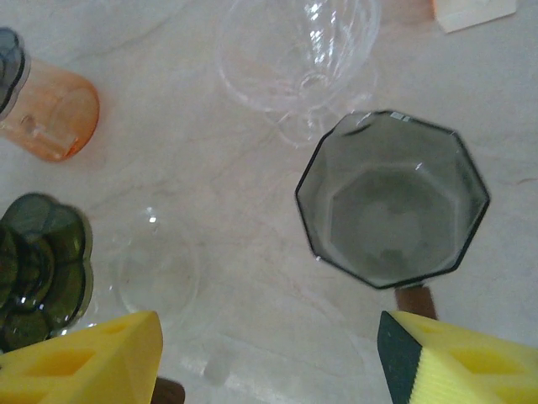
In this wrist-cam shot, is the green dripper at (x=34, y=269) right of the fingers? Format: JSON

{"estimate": false}

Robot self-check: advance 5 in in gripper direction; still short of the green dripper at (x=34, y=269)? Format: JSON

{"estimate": false}

